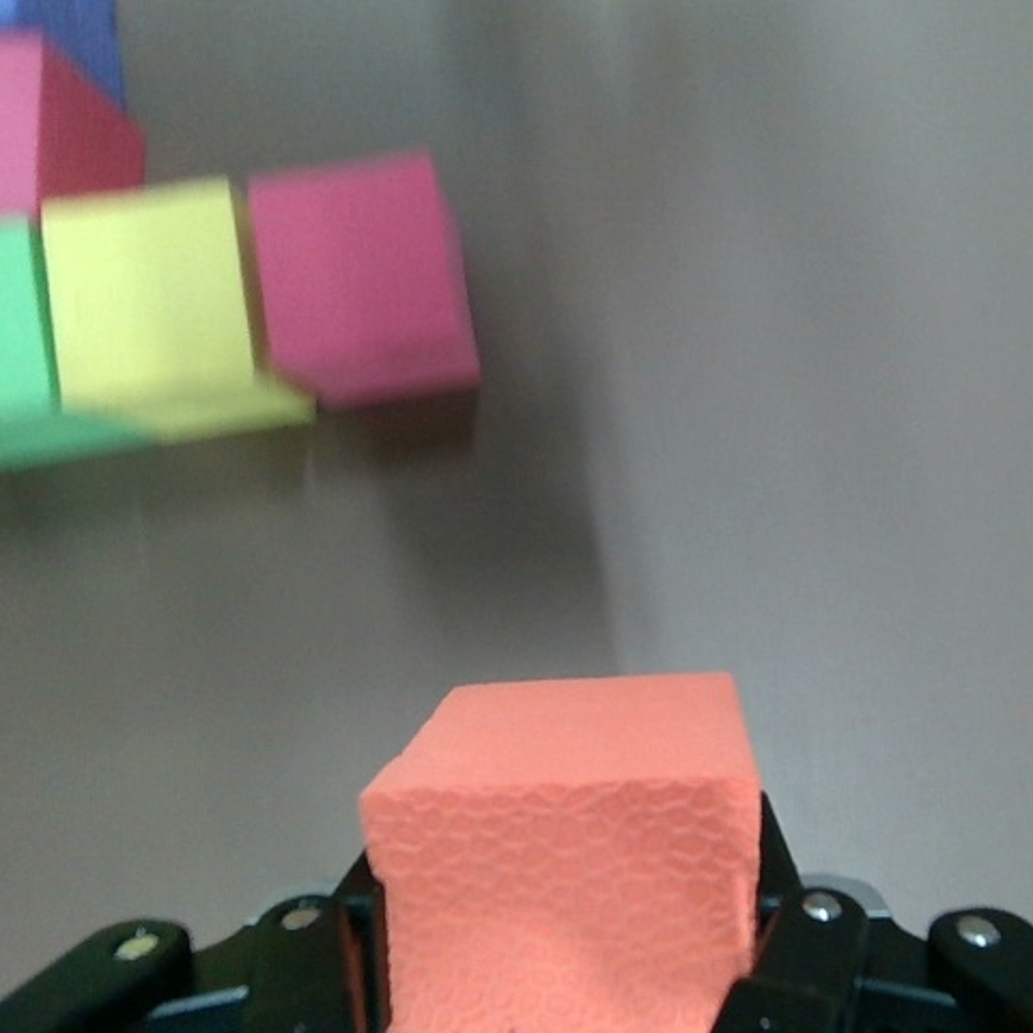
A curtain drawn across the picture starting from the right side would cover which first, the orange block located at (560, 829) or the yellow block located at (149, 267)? the orange block
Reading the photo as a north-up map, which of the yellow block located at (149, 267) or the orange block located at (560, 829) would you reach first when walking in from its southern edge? the orange block
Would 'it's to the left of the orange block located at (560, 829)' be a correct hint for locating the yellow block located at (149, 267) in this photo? yes
